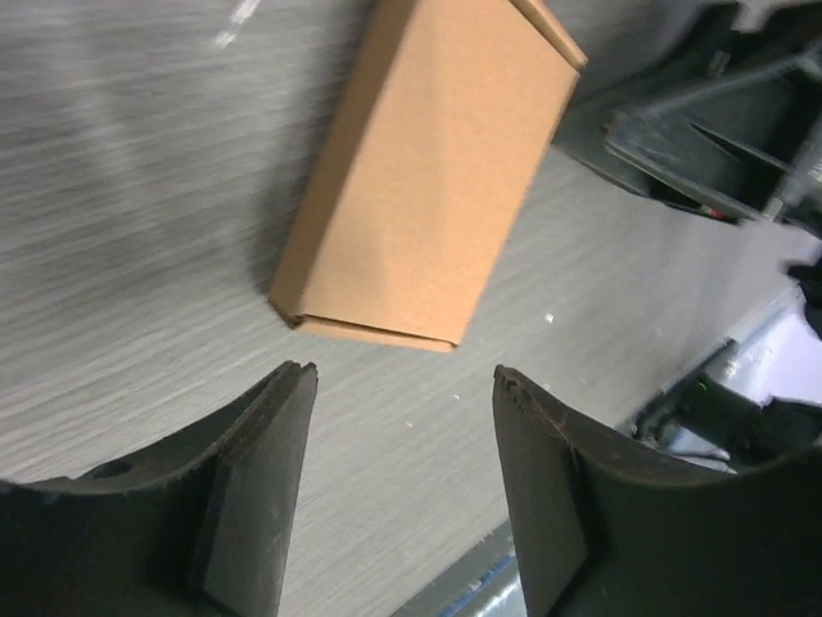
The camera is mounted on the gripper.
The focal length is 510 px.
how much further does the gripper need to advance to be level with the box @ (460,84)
Roughly 8.7 cm

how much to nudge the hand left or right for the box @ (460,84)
Right: 2.0 cm

